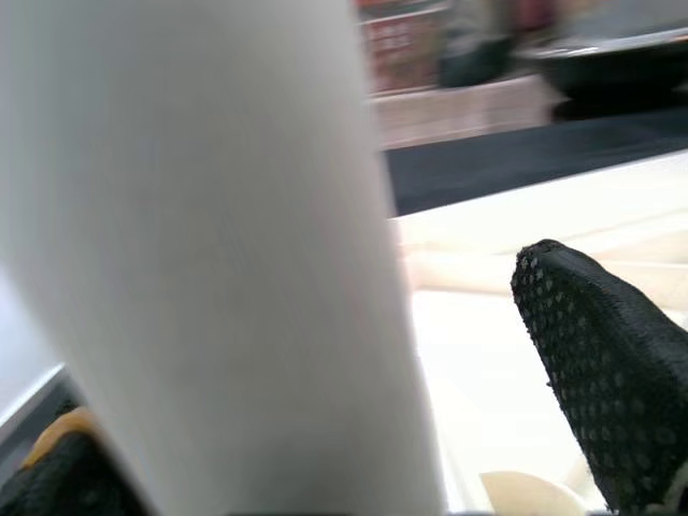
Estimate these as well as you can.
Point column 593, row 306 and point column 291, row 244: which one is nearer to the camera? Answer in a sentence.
The nearer one is point column 291, row 244.
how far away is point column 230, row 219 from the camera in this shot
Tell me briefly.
Somewhere near 0.046 m.
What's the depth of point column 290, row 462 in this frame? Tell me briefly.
About 0.060 m from the camera.
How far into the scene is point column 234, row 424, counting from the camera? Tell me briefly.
About 0.060 m from the camera.
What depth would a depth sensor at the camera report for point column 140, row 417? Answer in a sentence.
I'd say 0.058 m.
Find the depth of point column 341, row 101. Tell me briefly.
Depth: 0.052 m.
